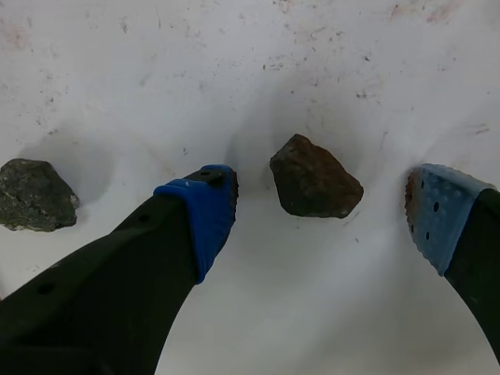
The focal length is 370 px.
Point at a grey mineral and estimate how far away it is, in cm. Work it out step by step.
Location: (30, 196)
Edges: (34, 160), (34, 230)
Span in the image = 230 - 160 = 70 px
True span ~ 2.1 cm
Depth = focal length * true span / span in the image = 370 * 2.1 / 70 = 11.1 cm
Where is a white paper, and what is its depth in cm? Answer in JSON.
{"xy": [270, 27], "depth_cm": 9.9}
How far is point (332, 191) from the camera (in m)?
0.103
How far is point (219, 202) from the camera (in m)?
0.111
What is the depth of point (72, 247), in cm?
13.1
